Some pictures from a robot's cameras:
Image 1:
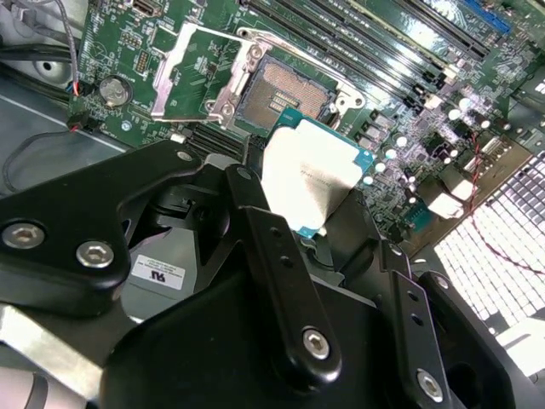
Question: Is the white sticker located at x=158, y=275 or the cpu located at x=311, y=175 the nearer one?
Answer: the cpu

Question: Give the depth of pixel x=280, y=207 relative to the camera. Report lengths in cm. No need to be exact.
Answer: 16 cm

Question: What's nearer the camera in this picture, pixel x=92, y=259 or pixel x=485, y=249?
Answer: pixel x=92, y=259

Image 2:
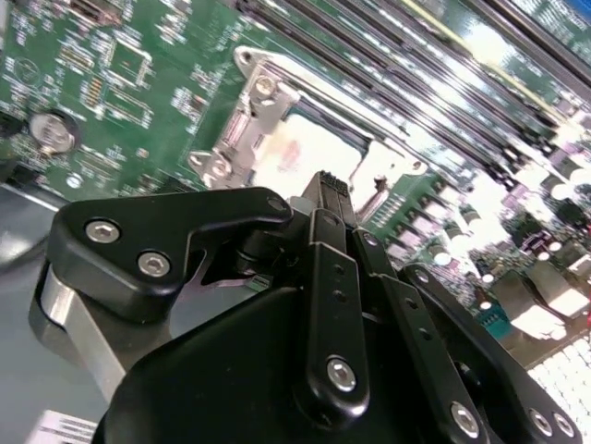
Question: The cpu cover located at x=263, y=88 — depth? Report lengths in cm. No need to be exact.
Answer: 16 cm

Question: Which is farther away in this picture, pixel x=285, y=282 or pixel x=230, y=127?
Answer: pixel x=230, y=127

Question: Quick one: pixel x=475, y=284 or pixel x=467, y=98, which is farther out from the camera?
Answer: pixel x=475, y=284

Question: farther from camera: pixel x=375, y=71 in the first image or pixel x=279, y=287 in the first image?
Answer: pixel x=375, y=71 in the first image

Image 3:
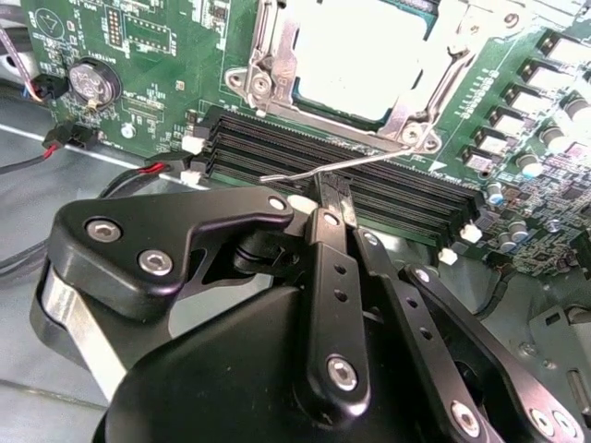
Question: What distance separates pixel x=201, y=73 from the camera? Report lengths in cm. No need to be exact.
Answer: 16 cm

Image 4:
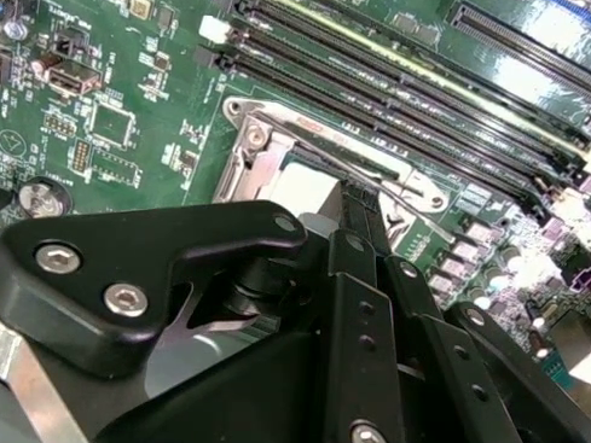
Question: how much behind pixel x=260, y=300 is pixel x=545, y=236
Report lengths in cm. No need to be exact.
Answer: 9 cm

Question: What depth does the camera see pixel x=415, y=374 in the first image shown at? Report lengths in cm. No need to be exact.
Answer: 7 cm

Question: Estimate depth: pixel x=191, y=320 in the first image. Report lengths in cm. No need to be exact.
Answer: 6 cm

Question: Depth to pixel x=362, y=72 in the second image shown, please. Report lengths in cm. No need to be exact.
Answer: 16 cm

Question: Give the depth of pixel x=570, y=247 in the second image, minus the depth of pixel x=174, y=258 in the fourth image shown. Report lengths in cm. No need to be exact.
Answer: 11 cm

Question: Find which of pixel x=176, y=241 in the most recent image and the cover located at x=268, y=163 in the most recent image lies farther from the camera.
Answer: the cover located at x=268, y=163 in the most recent image

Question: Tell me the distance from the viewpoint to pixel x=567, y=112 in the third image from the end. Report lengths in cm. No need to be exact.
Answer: 16 cm

